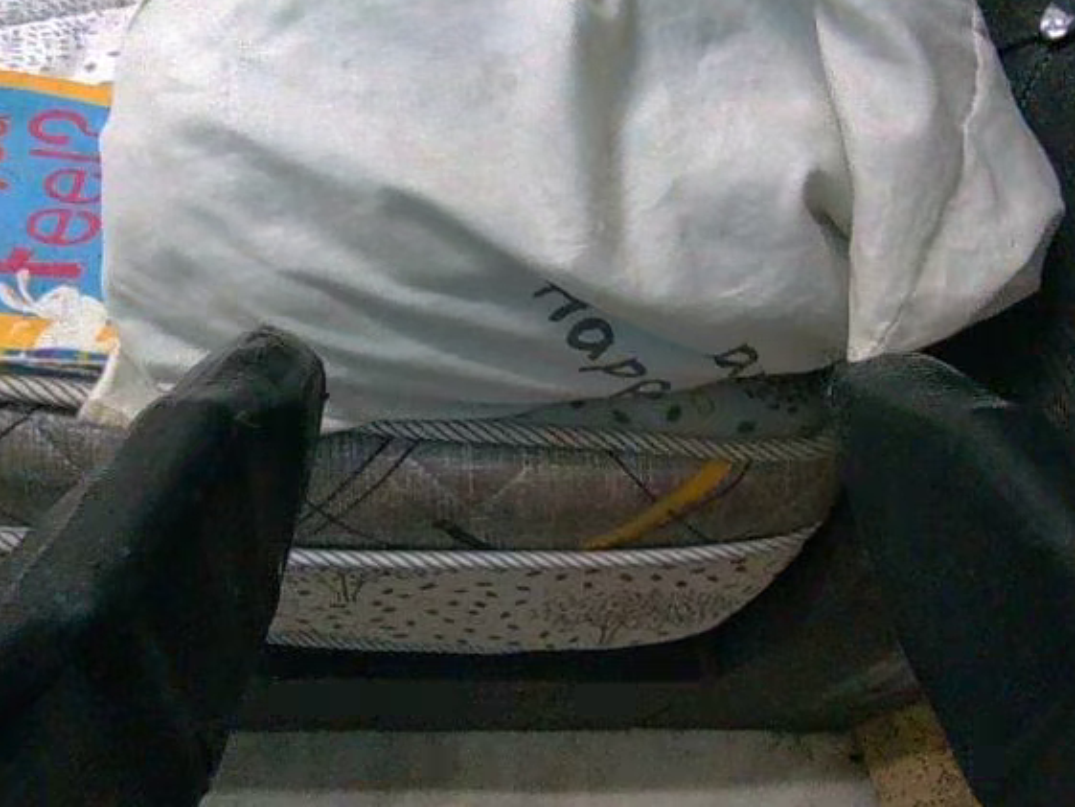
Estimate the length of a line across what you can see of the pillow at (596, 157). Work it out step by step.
Real size ≈ 30.8 cm
Opposite edges: (102, 157), (1045, 157)
Size in the image = 1045 - 102 = 943 px
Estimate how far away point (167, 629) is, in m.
0.06
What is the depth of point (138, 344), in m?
0.28
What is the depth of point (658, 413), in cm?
33.0
